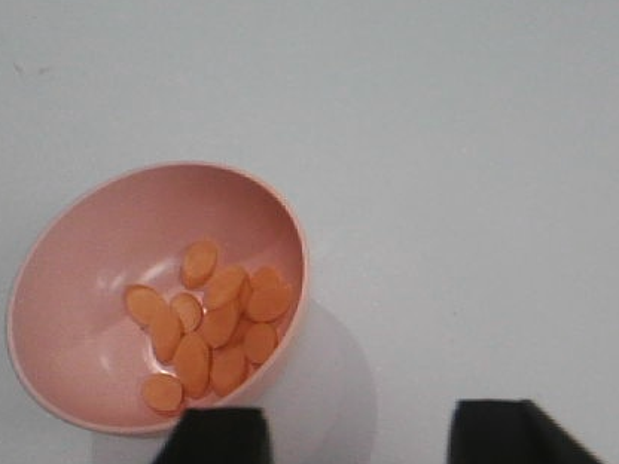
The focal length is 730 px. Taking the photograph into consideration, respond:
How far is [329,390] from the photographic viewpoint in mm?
344

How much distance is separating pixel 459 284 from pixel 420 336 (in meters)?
0.035

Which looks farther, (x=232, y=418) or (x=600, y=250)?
(x=600, y=250)

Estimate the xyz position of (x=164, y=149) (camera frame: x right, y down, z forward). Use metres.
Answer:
(-0.087, -0.049, 0.447)

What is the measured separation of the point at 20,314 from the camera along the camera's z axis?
33.1cm

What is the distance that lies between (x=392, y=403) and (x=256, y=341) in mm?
70

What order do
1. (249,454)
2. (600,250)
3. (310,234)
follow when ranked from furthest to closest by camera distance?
(310,234)
(600,250)
(249,454)

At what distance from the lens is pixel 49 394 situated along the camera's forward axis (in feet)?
1.020

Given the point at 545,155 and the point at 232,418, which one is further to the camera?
the point at 545,155

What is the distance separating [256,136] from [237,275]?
109 mm

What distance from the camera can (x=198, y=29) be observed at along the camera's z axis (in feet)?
1.654

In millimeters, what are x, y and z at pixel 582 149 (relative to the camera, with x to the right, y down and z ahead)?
(150, -45, 399)

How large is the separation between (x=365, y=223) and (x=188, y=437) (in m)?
0.296

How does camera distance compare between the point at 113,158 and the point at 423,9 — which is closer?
the point at 113,158

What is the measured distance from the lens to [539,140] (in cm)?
40.6

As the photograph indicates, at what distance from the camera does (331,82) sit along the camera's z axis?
0.457 m

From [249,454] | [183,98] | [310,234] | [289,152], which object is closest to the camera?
[249,454]

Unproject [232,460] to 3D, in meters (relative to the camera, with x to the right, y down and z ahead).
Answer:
(-0.010, 0.031, 0.098)

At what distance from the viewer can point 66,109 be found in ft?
1.575

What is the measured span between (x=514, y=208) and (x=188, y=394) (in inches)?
7.54

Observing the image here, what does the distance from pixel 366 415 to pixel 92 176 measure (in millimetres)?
223

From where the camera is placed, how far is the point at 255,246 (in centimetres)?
37.4

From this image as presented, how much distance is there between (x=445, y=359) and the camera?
34.4 centimetres
